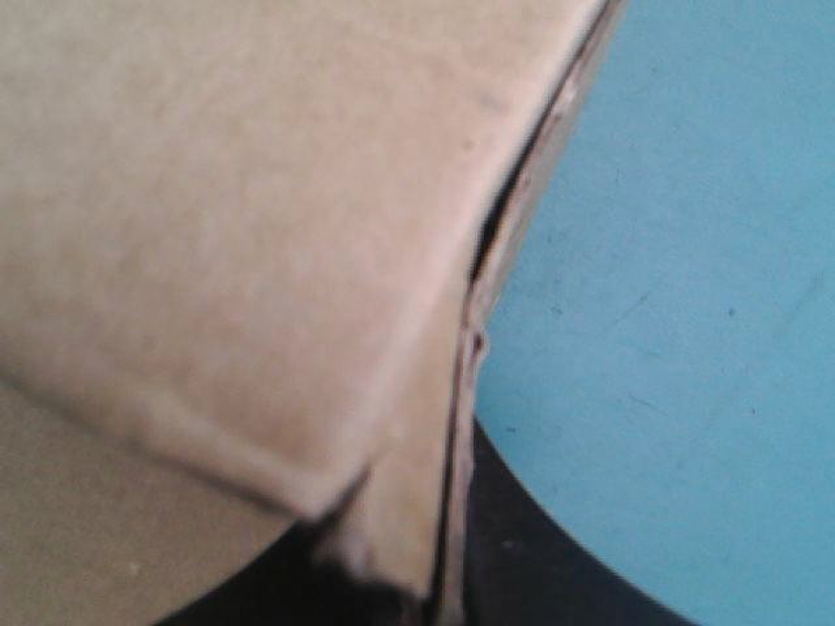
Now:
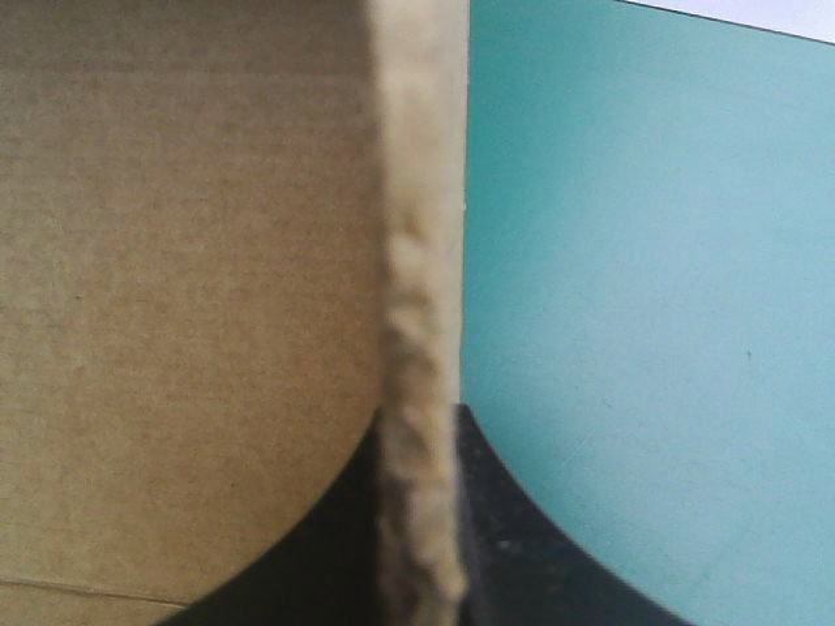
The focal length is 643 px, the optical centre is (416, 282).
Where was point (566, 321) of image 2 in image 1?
out of view
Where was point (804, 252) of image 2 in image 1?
out of view
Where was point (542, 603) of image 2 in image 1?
on the gripper
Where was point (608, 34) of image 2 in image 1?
out of view
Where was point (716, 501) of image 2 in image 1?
[814, 123]
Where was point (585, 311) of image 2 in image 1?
out of view
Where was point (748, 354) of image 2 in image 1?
out of view
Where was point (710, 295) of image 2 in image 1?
out of view
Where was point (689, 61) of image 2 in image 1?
out of view
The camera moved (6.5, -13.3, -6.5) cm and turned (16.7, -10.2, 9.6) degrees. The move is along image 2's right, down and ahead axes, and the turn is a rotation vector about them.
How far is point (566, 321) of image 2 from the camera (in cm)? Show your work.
In image 1: out of view, so can't triangulate
Estimated depth ≈ 38.2 cm
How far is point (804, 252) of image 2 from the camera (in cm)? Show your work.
In image 1: out of view, so can't triangulate
Estimated depth ≈ 36.7 cm
